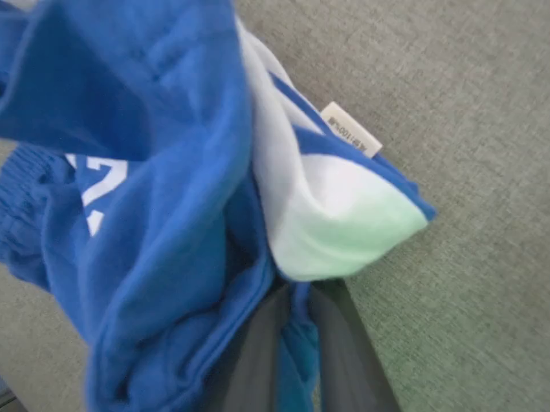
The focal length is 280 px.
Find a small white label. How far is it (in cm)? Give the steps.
Pixel: (351, 129)
Edge pixels: (324, 107), (376, 153)
Span in the image = √((376 - 324)² + (153 - 107)²) = 69 px
Actual span ≈ 3.3 cm
Distance = focal length · actual span / span in the image = 280 · 3.3 / 69 = 13.4 cm
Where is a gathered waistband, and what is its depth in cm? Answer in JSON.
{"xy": [3, 212], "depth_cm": 10.7}
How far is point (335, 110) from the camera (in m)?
0.13
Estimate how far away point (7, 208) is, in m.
0.11
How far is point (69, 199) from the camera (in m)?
0.10
